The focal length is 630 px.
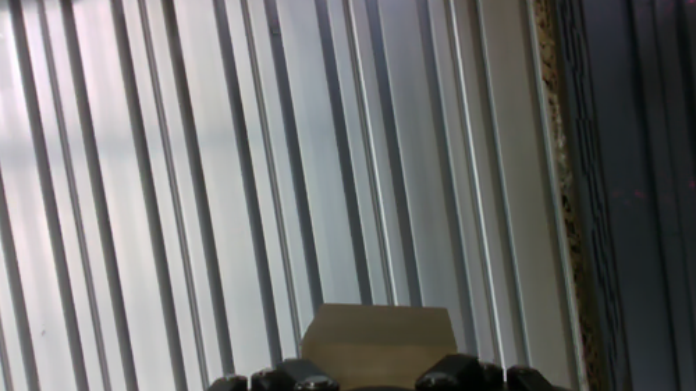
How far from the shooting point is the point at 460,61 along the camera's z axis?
1.625ft

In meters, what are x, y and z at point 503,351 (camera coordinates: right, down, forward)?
(0.126, 0.127, 0.506)

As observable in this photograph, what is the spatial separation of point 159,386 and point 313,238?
175 millimetres

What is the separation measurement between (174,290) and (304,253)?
109 millimetres

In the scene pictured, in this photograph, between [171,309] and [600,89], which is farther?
[171,309]

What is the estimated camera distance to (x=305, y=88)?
0.50m

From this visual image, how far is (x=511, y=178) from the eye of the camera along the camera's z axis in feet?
1.63

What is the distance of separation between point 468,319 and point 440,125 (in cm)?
15.8

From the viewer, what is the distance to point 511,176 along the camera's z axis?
19.54 inches

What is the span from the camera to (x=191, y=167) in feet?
1.68

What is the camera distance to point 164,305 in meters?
0.52

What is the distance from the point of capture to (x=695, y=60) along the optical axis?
483 mm

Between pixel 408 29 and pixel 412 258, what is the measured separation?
0.18 m

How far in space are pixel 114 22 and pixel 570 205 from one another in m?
0.40

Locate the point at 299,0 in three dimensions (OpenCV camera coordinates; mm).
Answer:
(-38, -154, 499)

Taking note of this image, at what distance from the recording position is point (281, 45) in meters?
0.50

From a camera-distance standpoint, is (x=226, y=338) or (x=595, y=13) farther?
(x=226, y=338)

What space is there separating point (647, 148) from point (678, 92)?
5.0 centimetres

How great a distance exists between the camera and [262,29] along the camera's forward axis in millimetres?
502

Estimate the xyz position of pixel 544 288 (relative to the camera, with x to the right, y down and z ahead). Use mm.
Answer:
(159, 76, 501)
